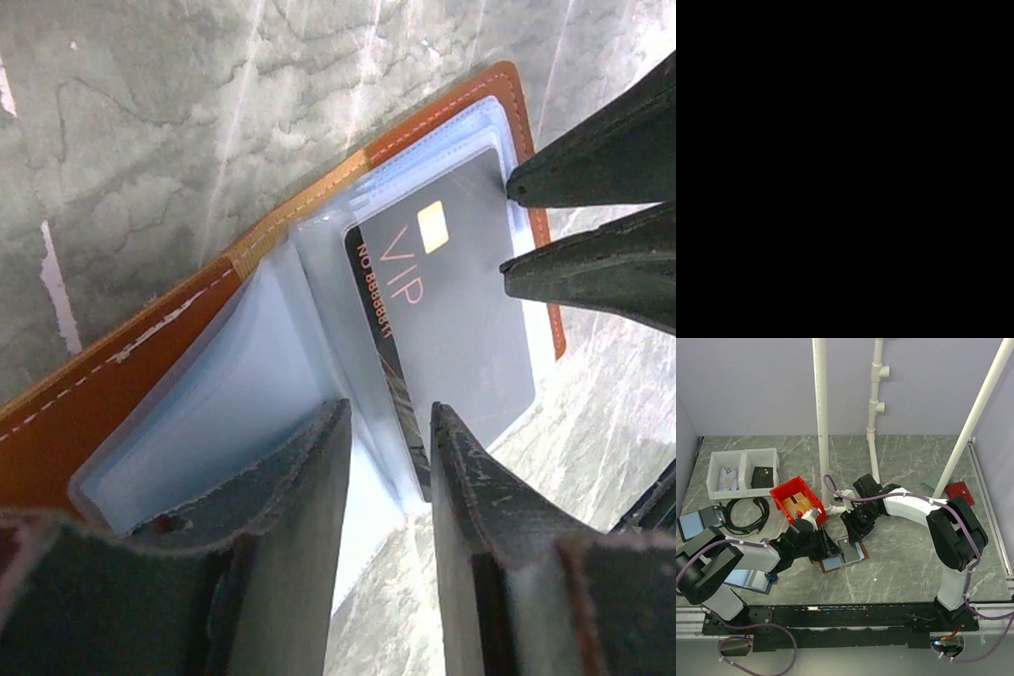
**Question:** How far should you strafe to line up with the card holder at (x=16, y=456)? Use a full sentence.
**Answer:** The lateral shift required before the jaws line up with the card holder at (x=16, y=456) is 0.059 meters to the left.

